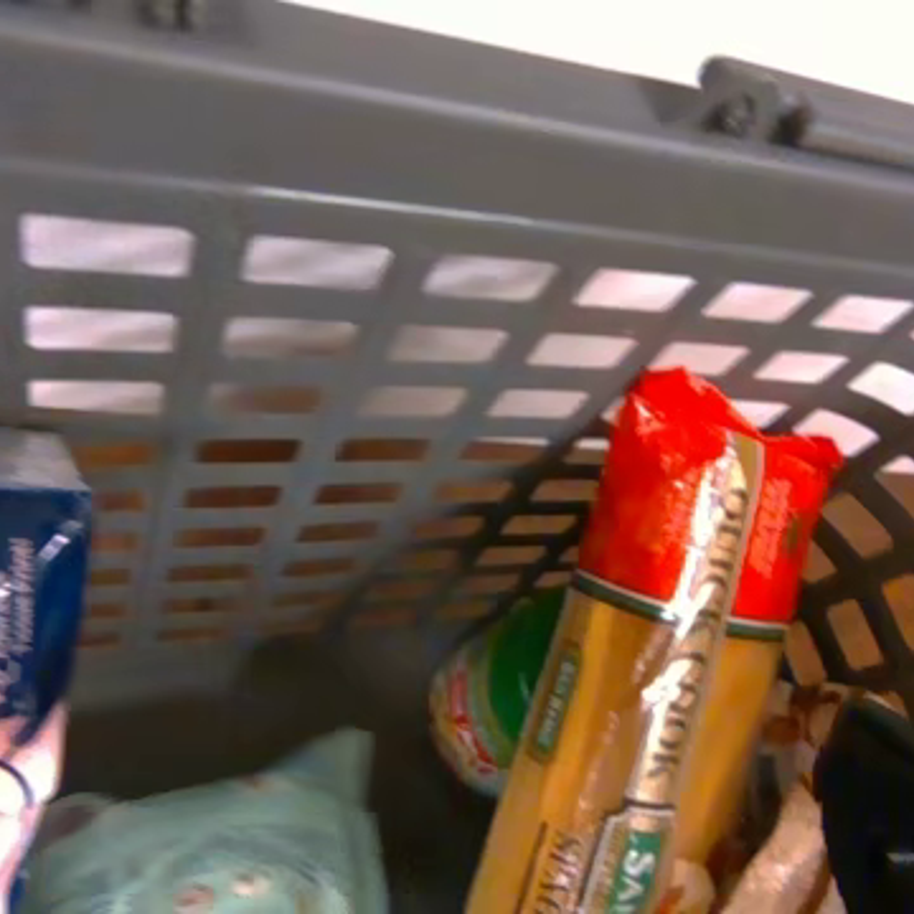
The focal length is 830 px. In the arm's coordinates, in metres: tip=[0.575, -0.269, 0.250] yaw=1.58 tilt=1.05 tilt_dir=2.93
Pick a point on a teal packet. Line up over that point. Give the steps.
Teal packet: at (250, 846)
Going straight down, the gripper lands at: (196, 874)
Gap right in the picture ≈ 0.015 m
Gap up in the picture ≈ 0.009 m
Picture right, in the arm's axes = (cos(yaw), sin(yaw)) = (cos(1.58), sin(1.58)) = (-0.009, 1.000)
Picture up, in the arm's axes = (-sin(yaw), cos(yaw)) = (-1.000, -0.009)
Move = gap right × picture right + gap up × picture up = 0.015 × (-0.009, 1.000) + 0.009 × (-1.000, -0.009) = (-0.009, 0.015) m
Target = tip + move = (0.575, -0.269) + (-0.009, 0.015) = (0.566, -0.254) m
Length of the move = √((-0.009)² + 0.015²) = 0.017 m
Already lined up (within 0.02 m)? 0.017 < 0.02, so yes
